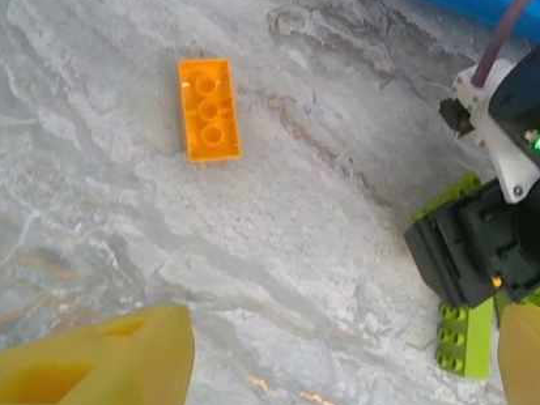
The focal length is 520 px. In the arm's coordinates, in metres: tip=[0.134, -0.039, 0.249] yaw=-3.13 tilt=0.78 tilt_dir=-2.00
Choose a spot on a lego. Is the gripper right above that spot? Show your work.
Lego: at (208, 110)
Where the gripper would land: (192, 288)
Offset right in the picture ≈ 0.000 m
Offset up in the picture ≈ 0.106 m
Picture right, in the arm's axes = (cos(yaw), sin(yaw)) = (cos(-3.13), sin(-3.13)) = (-1.000, -0.012)
Picture up, in the arm's axes = (-sin(yaw), cos(yaw)) = (0.012, -1.000)
Move = offset right × picture right + offset up × picture up = 0.000 × (-1.000, -0.012) + 0.106 × (0.012, -1.000) = (0.001, -0.106) m
New position = tip + move = (0.134, -0.039) + (0.001, -0.106) = (0.135, -0.145) m
Distance to move = √(0.001² + (-0.106)²) = 0.106 m
Lined up (within 0.02 m)? 0.106 ≥ 0.02, so no
